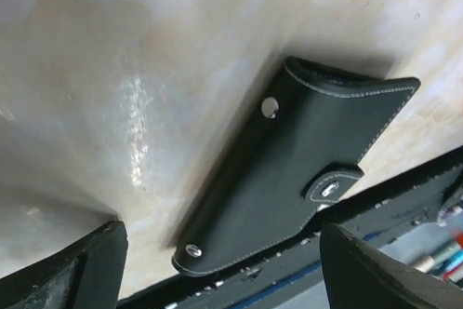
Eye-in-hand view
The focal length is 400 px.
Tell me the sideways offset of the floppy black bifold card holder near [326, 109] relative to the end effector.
right 1.4 inches

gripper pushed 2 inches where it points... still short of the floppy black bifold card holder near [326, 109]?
no

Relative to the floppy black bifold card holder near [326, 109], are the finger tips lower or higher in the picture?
lower

